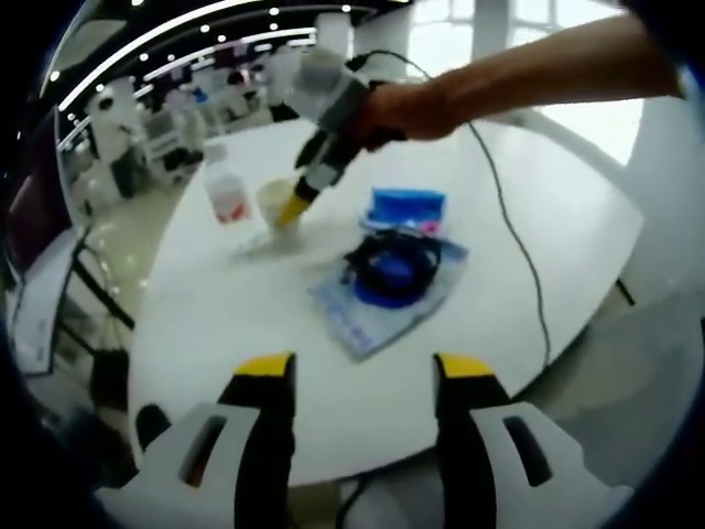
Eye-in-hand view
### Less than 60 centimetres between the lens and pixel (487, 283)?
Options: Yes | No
Yes

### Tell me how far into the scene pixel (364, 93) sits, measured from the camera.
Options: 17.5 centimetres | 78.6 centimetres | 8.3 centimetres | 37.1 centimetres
17.5 centimetres

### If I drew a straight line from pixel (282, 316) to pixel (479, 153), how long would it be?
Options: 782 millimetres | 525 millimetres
782 millimetres

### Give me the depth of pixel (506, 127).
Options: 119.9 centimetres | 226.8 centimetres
119.9 centimetres

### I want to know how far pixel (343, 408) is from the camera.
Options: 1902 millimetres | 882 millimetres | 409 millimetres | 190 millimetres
190 millimetres

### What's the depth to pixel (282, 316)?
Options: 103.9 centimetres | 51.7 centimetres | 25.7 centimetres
25.7 centimetres

